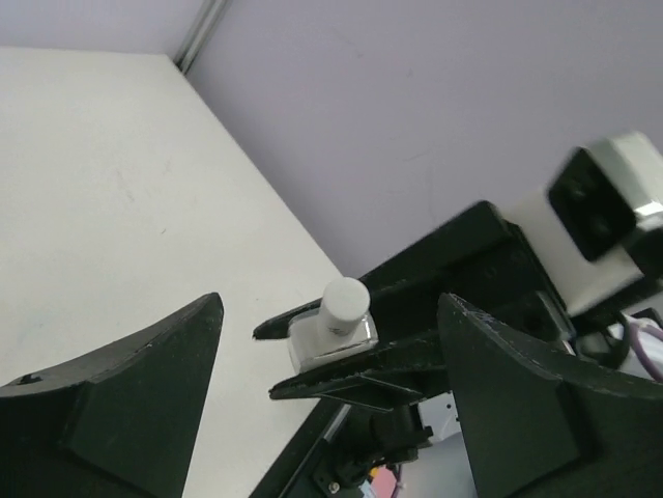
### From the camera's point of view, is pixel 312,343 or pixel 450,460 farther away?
pixel 450,460

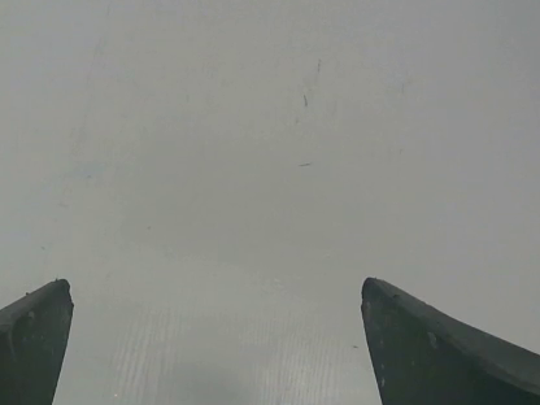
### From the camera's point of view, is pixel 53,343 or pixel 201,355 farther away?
pixel 201,355

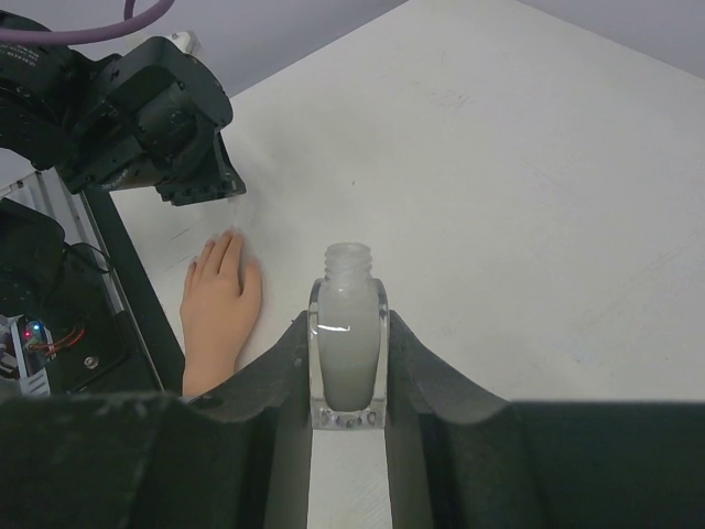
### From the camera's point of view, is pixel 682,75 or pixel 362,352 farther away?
pixel 682,75

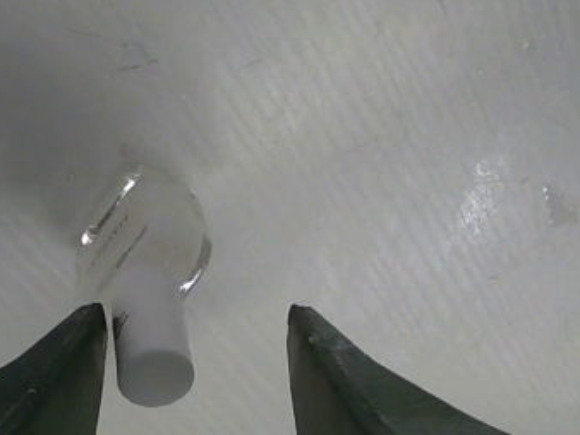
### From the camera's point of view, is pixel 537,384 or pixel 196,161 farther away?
pixel 537,384

